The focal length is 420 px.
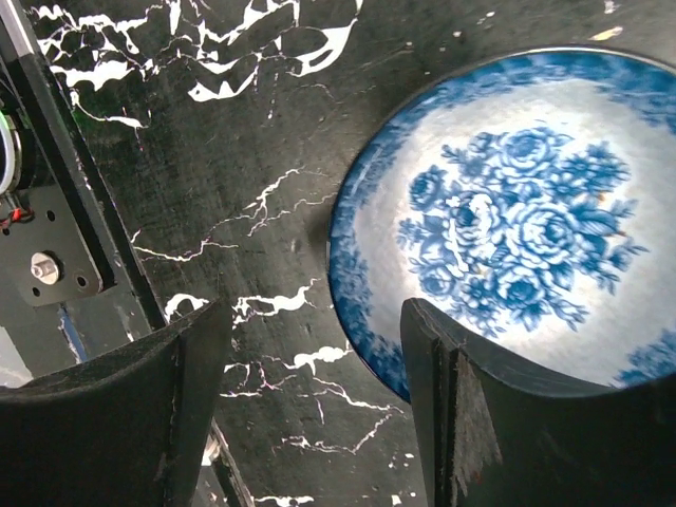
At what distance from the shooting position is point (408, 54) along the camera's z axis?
15.8cm

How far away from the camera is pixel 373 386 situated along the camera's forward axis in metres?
0.21

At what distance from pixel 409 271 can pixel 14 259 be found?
0.24 meters

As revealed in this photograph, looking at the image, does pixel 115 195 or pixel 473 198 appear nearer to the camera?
pixel 473 198

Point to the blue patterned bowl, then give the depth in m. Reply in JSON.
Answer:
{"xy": [507, 243], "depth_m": 0.160}

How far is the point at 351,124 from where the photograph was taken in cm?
17.2

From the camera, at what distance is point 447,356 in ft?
0.31

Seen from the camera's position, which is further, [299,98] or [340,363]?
[340,363]

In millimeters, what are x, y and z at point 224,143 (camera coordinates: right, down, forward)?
(-53, -53, 191)

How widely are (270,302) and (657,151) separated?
0.547 ft

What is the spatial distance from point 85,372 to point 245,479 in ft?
0.72

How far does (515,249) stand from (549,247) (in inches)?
0.47

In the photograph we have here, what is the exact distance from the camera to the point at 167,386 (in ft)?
0.29

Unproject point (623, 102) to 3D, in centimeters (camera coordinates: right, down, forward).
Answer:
(7.7, -4.2, 11.1)

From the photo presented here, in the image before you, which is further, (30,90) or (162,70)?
(30,90)

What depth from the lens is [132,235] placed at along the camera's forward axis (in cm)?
22.4

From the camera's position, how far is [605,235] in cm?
14.5

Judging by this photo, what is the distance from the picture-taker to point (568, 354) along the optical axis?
0.15 meters
